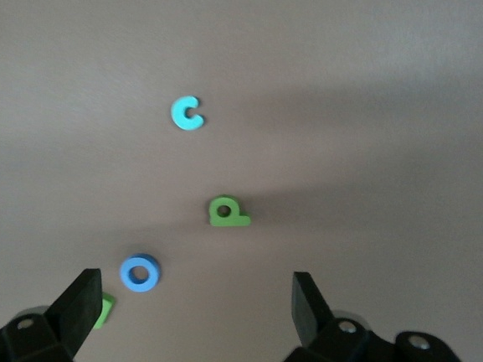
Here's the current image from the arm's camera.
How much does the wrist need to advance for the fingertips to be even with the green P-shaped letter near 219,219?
10.0 cm

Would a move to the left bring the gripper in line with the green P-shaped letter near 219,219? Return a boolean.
false

